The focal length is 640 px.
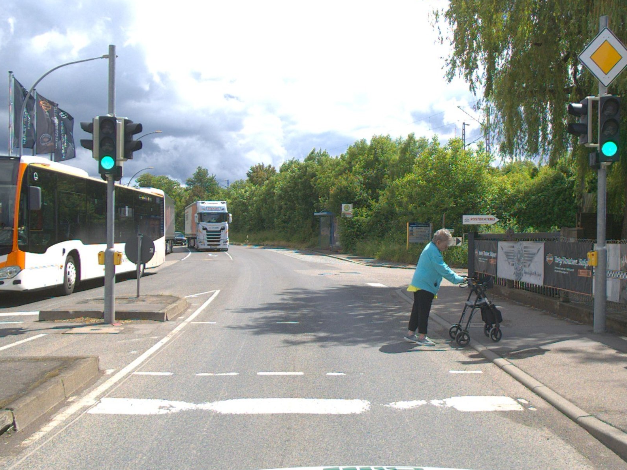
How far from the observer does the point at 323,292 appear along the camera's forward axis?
16.0m

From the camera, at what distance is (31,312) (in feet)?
40.3

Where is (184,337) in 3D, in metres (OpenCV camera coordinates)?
(-1.83, 1.38, 9.15)

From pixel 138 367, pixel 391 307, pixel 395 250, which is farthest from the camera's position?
pixel 395 250

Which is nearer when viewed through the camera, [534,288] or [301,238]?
[534,288]

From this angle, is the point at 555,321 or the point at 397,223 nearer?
the point at 555,321

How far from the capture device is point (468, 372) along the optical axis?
6954 millimetres

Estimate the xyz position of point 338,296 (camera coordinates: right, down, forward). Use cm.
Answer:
(60, 138, 1489)

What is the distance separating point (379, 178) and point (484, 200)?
12.2 meters

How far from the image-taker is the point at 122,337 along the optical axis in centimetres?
913

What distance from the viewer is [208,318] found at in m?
11.1

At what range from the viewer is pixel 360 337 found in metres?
9.15

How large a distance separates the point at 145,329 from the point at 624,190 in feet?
55.6

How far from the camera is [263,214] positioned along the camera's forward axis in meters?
78.3

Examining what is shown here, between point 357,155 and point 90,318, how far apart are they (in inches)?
1631

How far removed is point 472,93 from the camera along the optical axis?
1887 cm

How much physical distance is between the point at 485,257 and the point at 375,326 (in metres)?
6.65

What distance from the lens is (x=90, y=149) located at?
10320mm

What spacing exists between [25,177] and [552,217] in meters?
29.3

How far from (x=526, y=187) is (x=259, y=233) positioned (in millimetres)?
47060

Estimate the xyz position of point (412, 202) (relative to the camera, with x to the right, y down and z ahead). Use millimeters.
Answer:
(6462, -1997, 41282)

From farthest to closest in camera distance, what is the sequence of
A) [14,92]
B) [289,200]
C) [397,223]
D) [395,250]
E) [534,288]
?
[289,200], [397,223], [395,250], [14,92], [534,288]

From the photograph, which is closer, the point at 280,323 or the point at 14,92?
the point at 280,323
